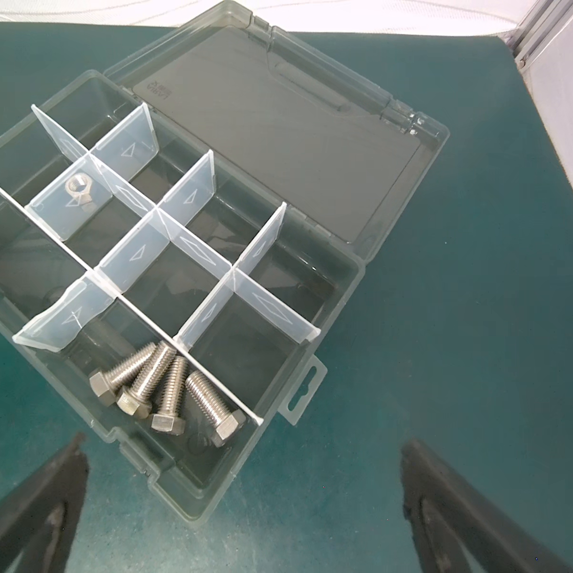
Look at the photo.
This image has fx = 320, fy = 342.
How far is the single silver nut at x=79, y=186 displaced sideways from the gripper fingers?
A. 13 cm left
B. 13 cm right
Answer: A
Looking at this photo, what's the depth of the single silver nut at x=79, y=186?
A. 27 cm
B. 14 cm
Answer: A
In the hand cam, gripper up or down to aim squarely at the single silver nut at x=79, y=186?
A. up
B. down
Answer: A
